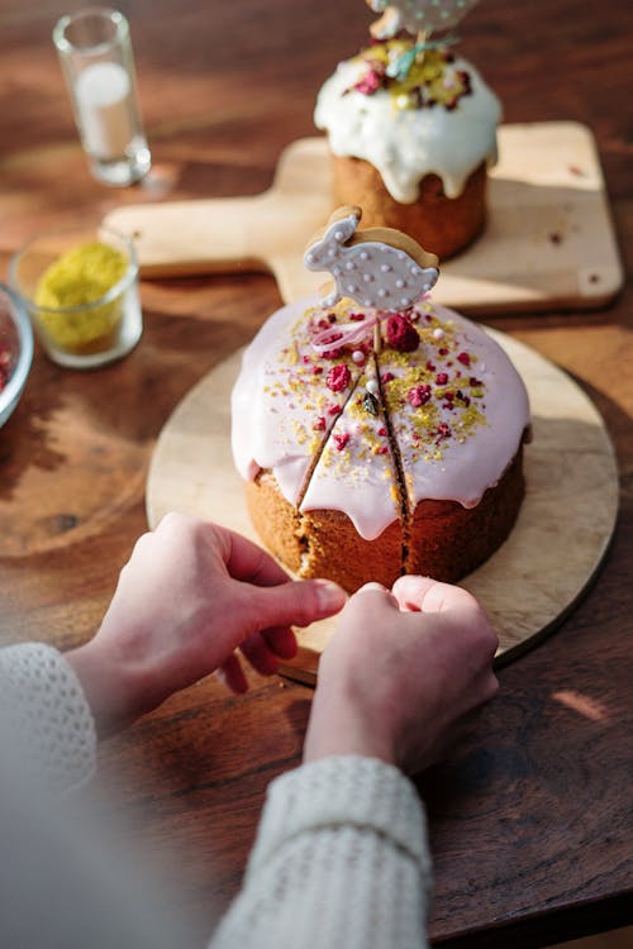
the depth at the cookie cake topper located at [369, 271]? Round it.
Looks like 88 centimeters.

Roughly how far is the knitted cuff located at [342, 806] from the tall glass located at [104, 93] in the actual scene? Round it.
Somewhere around 61 centimeters.

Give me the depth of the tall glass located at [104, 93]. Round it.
About 117 centimeters from the camera.

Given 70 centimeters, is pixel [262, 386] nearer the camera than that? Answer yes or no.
No

